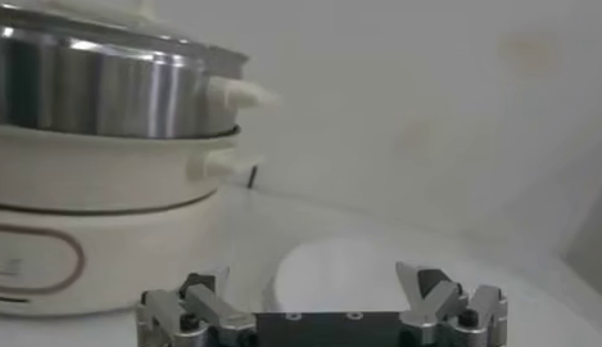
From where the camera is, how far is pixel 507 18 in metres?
0.640

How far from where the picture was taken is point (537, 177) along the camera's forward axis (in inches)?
26.93

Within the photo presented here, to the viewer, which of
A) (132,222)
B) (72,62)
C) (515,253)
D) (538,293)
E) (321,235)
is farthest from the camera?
(515,253)

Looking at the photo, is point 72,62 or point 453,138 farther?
point 453,138

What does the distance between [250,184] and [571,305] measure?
1.626 ft

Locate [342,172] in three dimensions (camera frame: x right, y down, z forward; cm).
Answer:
(6.9, -0.1, 71.7)

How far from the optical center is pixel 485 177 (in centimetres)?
69.3

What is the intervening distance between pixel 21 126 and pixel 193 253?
17.3 cm

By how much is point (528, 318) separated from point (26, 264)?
46.3cm

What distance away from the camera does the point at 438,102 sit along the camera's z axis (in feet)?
2.218

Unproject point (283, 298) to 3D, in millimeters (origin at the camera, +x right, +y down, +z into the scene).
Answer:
(-16, 109, 370)

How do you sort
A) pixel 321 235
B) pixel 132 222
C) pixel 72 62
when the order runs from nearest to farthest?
pixel 72 62
pixel 132 222
pixel 321 235

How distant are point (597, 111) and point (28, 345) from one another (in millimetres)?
772

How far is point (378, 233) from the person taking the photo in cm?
63.5

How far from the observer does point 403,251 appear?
57.1cm

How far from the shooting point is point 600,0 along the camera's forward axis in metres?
0.624

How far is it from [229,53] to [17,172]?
186 millimetres

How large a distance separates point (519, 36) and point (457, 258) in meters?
0.348

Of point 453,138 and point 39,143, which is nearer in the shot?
point 39,143

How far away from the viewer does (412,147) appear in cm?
69.5

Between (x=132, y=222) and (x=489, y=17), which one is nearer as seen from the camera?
(x=132, y=222)

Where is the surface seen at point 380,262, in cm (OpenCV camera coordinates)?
(9.6, 10.8, 51.7)

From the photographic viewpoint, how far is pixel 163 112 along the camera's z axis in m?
0.312
